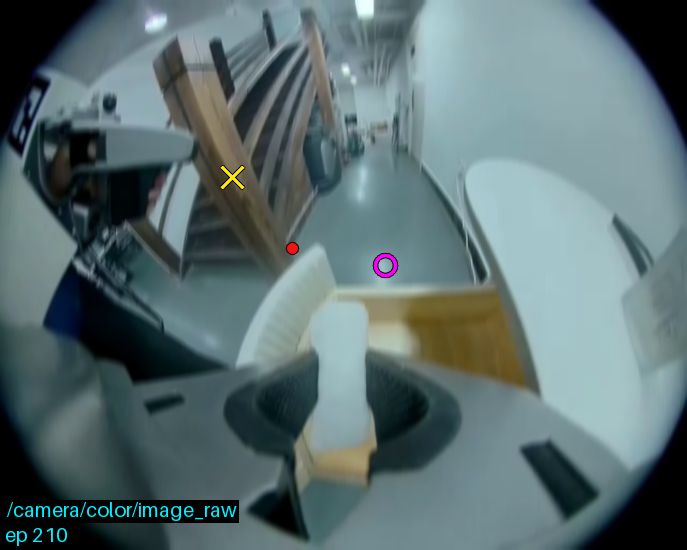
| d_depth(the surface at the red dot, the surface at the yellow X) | 78 centimeters |
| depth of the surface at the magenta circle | 105 centimeters |
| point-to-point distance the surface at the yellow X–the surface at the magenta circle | 95 centimeters |
